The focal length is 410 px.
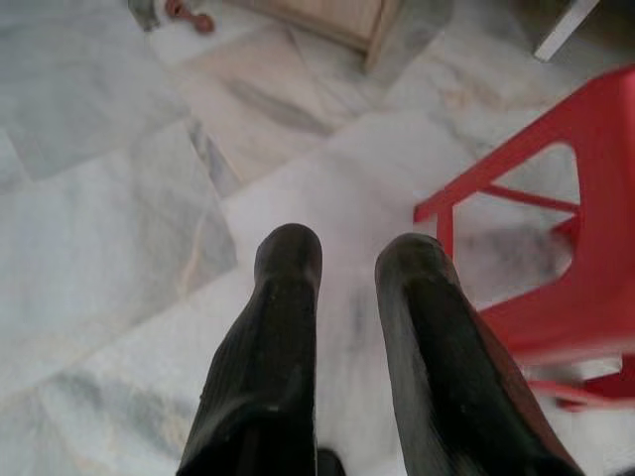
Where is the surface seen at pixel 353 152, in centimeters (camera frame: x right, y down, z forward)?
(6.6, -17.0, 80.7)

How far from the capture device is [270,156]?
0.777 m

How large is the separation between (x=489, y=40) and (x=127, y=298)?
0.970 meters

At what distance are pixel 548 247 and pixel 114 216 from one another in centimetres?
82.6

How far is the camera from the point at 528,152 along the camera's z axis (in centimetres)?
47.1

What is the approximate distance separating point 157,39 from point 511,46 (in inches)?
32.03

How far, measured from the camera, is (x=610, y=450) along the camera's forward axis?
663 mm

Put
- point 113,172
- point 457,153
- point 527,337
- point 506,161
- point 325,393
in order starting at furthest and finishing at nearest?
point 457,153
point 113,172
point 325,393
point 506,161
point 527,337

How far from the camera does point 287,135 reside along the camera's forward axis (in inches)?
31.44

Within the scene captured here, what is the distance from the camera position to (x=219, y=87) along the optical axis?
81.6 cm

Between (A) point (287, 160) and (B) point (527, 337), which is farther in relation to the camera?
(A) point (287, 160)

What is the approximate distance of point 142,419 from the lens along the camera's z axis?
592 millimetres

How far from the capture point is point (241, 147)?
30.54 inches

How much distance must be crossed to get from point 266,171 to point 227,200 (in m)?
0.095

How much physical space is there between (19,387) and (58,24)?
71.6 cm

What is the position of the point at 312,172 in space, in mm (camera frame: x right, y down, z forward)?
(-17, -126, 778)

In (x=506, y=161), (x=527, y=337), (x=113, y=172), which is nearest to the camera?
(x=527, y=337)

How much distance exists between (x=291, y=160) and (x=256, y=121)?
11.0 cm

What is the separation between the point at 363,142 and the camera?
2.681 feet

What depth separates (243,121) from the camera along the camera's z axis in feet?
2.612

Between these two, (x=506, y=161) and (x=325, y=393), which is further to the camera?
(x=325, y=393)

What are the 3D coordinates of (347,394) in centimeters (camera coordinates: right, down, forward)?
(4.3, 25.2, 63.8)

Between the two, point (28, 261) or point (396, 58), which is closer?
point (28, 261)
